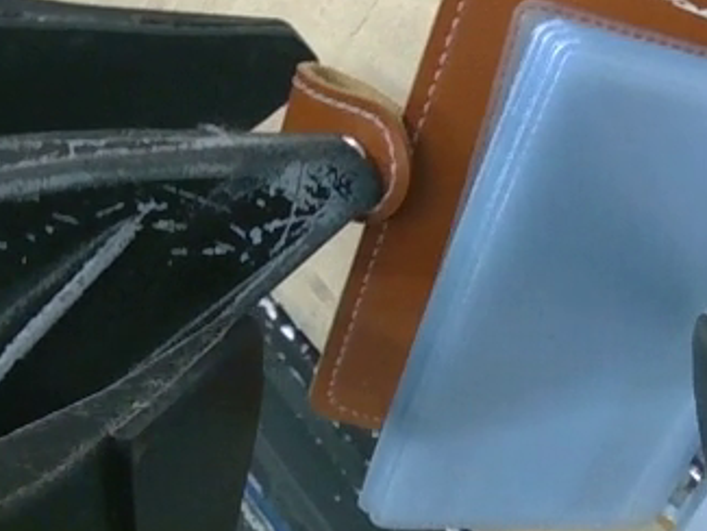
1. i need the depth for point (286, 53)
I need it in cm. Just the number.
18.6
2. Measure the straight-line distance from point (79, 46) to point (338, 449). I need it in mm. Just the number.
145
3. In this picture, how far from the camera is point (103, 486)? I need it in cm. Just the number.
9.3
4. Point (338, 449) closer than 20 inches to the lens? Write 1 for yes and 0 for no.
1
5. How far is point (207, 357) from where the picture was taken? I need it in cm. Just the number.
12.7
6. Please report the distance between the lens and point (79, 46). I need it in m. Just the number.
0.176
